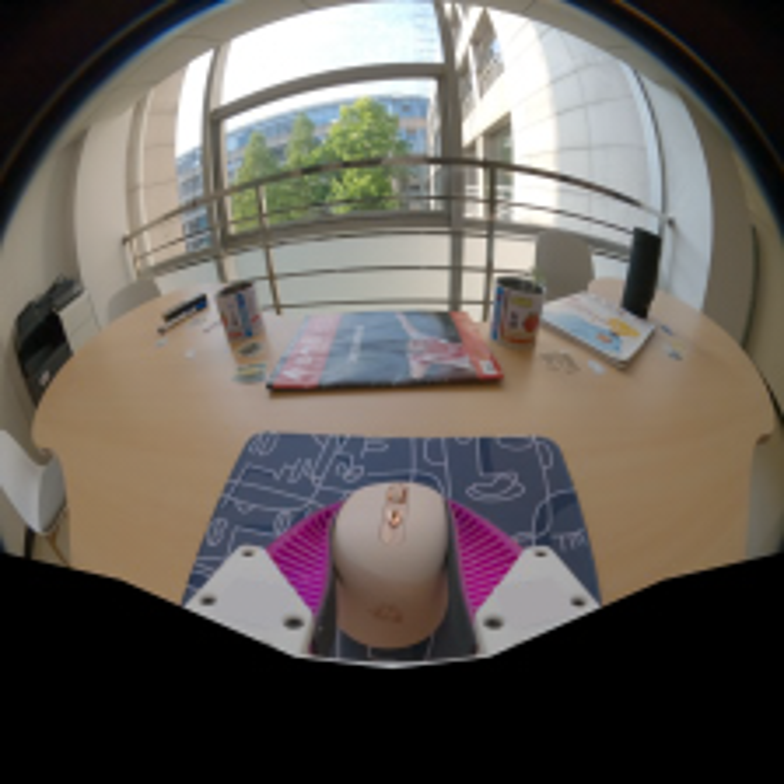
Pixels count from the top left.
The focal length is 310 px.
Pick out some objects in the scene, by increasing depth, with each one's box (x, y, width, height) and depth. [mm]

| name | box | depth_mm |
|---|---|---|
| dark blue mouse pad | [182, 430, 420, 176] | 230 |
| cylindrical can | [490, 276, 56, 70] | 370 |
| cylindrical can | [217, 280, 45, 66] | 433 |
| white book | [542, 290, 112, 78] | 467 |
| white chair | [536, 231, 59, 70] | 1145 |

